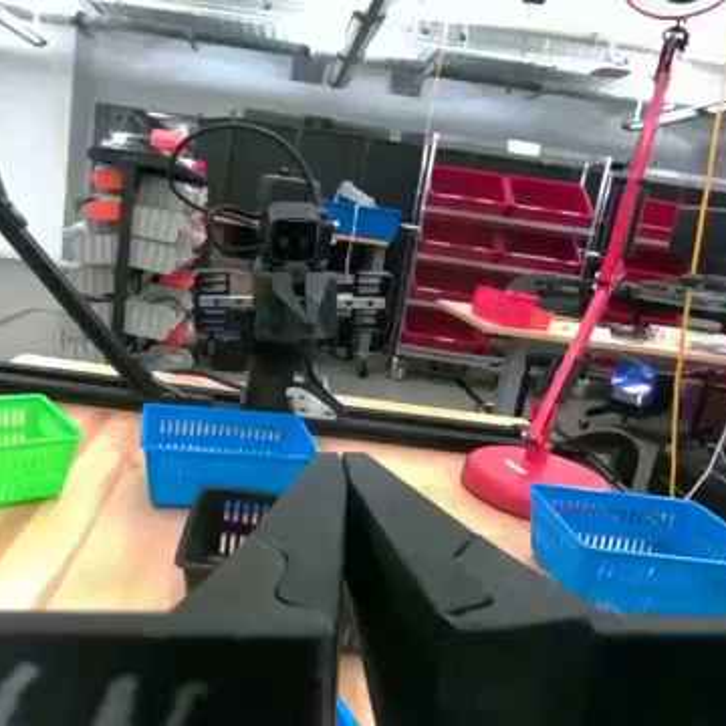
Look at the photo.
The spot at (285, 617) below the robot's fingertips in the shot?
Yes.
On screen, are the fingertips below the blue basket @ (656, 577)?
No.
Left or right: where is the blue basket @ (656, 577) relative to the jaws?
The answer is right.
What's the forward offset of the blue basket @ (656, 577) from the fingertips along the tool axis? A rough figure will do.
Something like 28 centimeters.
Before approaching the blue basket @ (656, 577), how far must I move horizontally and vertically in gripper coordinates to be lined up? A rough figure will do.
The gripper should go 25 centimeters right and 24 centimeters down.
